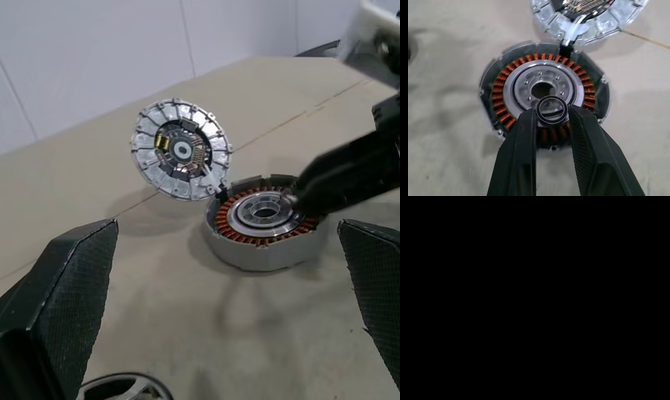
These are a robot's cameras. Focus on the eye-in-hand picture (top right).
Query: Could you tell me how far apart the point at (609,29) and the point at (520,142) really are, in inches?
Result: 4.5 in
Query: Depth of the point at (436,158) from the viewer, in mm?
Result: 124 mm
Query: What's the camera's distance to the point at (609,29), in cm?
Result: 12.7 cm
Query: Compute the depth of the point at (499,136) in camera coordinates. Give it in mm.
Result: 107 mm
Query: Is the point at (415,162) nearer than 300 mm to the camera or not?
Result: yes
